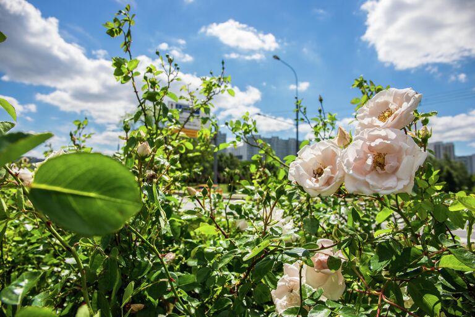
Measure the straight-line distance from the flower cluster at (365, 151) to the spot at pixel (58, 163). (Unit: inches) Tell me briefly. Straight line: 10 in.
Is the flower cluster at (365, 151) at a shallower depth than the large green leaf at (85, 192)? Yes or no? No
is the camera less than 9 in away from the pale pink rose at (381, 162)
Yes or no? No
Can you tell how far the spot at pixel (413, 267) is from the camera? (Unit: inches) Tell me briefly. It's roughly 14 in from the lens.
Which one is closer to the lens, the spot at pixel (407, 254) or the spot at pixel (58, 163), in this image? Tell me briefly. the spot at pixel (58, 163)
